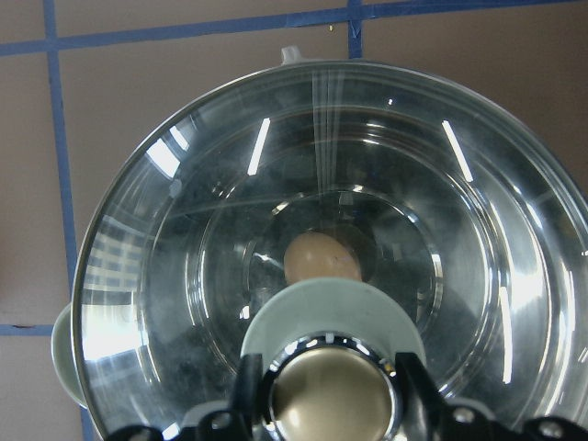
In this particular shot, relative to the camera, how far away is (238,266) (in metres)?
0.275

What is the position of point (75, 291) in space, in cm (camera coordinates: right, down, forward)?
(-10.2, 3.4, 19.4)

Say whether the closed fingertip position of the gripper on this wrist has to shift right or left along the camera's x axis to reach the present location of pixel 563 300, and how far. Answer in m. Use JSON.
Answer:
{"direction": "right", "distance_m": 0.106}

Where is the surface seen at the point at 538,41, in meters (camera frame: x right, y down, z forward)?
(0.166, -0.122, 0.293)

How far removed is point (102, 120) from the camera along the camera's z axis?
342mm

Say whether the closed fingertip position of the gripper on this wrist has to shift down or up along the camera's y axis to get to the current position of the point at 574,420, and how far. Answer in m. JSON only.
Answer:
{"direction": "down", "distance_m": 0.027}

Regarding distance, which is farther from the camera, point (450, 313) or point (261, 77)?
point (450, 313)

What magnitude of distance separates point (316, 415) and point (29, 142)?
34.2 cm

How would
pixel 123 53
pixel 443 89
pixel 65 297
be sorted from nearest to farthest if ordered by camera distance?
pixel 443 89
pixel 123 53
pixel 65 297

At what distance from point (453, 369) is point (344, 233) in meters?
0.106

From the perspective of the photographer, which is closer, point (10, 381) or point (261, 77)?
point (261, 77)

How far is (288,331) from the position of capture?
0.493ft

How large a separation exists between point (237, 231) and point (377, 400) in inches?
6.22

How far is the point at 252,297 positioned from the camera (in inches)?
11.01

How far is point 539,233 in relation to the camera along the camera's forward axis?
0.624 feet

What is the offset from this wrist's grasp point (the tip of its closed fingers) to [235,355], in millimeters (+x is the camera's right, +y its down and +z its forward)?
(-52, 28, 112)

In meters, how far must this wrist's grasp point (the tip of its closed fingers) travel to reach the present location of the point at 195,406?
0.113

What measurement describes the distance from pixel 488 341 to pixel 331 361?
5.87 inches

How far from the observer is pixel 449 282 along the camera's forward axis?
26.4 centimetres

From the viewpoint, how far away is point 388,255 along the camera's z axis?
0.900 ft

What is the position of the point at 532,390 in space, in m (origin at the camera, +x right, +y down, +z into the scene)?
(0.110, 0.082, 0.200)

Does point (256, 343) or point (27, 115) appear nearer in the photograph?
point (256, 343)

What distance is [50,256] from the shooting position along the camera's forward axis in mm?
360

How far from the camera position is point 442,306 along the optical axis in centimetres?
26.8

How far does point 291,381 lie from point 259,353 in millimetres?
23

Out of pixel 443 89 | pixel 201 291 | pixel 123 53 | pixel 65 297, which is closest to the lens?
pixel 443 89

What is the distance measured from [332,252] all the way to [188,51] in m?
0.197
